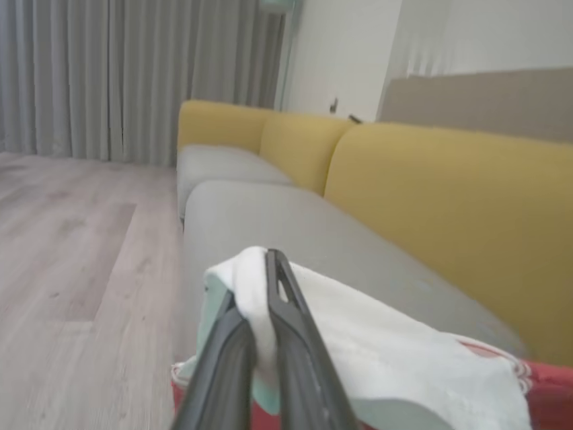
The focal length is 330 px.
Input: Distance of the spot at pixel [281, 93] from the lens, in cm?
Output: 314.4
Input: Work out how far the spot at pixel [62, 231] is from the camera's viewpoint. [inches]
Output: 56.0
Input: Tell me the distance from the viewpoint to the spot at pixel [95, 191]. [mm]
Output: 2044
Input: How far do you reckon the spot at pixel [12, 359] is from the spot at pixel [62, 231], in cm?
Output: 84.6
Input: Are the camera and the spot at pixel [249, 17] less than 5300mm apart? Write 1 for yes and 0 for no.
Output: 1
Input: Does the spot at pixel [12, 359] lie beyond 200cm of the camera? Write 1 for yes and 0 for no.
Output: 0
